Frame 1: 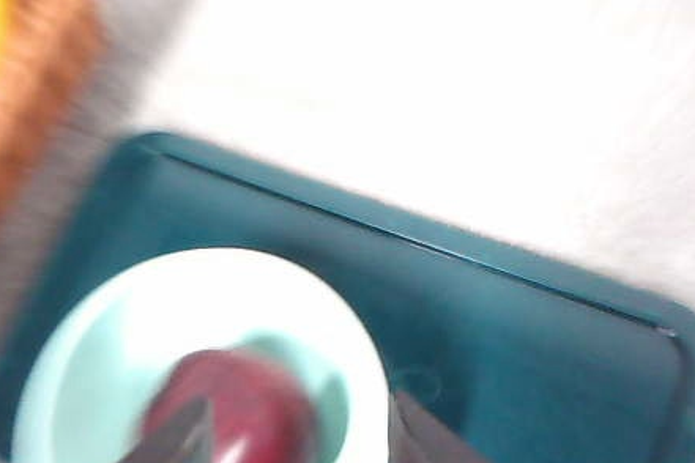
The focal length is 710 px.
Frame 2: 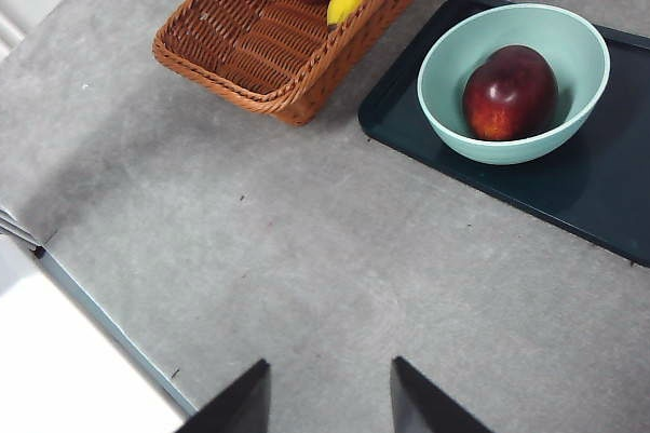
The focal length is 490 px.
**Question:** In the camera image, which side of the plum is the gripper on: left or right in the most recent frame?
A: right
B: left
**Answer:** B: left

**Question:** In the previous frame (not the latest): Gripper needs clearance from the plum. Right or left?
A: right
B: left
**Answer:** A: right

